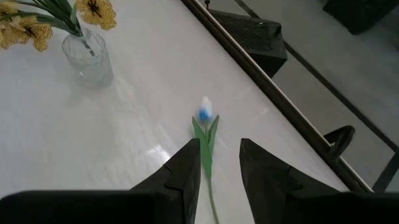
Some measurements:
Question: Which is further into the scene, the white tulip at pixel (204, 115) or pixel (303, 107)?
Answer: Pixel (303, 107).

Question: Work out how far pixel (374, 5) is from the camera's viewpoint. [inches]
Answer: 79.9 inches.

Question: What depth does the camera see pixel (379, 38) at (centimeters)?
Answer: 230.2 centimeters.

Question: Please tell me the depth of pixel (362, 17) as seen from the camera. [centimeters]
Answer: 213.7 centimeters.

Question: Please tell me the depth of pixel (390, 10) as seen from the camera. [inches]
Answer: 80.8 inches.

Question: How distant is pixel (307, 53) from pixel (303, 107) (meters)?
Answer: 0.664 meters.

